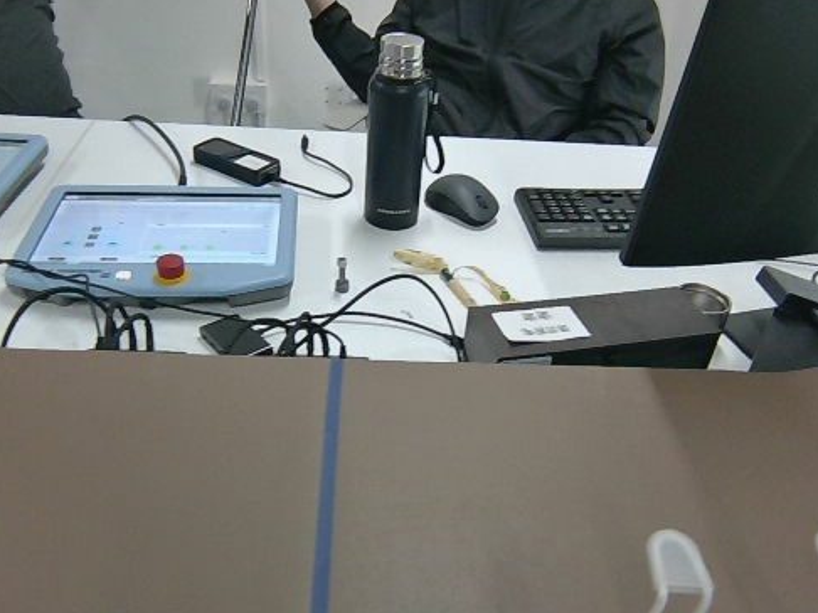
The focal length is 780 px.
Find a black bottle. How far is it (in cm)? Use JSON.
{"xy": [401, 85], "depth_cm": 87.4}
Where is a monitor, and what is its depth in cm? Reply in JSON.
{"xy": [802, 125], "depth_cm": 62.0}
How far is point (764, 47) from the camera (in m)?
0.564
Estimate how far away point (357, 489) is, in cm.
50.3
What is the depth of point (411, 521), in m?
0.485
